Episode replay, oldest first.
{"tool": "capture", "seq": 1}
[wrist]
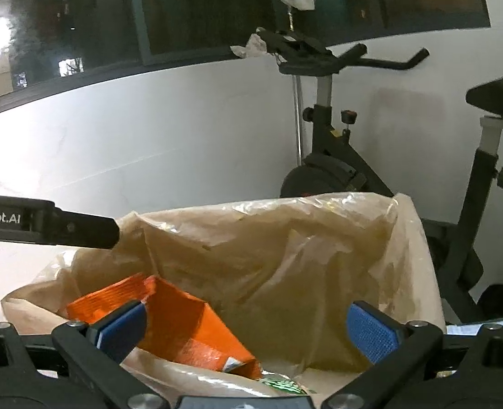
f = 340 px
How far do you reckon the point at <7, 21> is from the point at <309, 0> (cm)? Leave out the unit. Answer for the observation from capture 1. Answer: 141.1
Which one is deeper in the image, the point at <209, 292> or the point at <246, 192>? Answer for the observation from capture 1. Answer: point at <246, 192>
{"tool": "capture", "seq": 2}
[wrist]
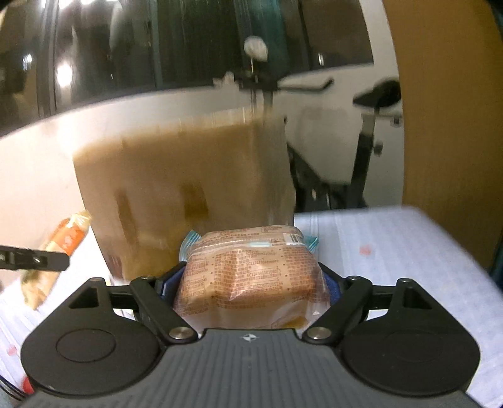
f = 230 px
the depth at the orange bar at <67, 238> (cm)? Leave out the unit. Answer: 18.3
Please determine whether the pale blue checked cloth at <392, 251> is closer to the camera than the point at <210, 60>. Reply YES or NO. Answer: YES
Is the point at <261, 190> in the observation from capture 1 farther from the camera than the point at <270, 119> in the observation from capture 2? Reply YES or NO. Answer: YES
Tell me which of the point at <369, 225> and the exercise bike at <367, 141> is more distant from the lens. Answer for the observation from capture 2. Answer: exercise bike at <367, 141>
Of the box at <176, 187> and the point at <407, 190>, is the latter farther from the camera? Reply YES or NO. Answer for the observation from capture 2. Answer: YES
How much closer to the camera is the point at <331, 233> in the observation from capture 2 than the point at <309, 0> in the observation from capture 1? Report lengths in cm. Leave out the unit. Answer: 107.7
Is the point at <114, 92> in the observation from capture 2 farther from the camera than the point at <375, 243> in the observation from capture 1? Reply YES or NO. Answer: YES
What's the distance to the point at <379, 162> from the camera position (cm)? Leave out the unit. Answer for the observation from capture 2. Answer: 105.6
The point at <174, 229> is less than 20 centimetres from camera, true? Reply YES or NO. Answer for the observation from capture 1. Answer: NO
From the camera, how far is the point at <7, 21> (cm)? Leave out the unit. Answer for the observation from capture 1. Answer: 95.6
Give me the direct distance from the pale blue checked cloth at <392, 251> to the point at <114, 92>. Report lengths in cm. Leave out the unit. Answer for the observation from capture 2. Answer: 160.2
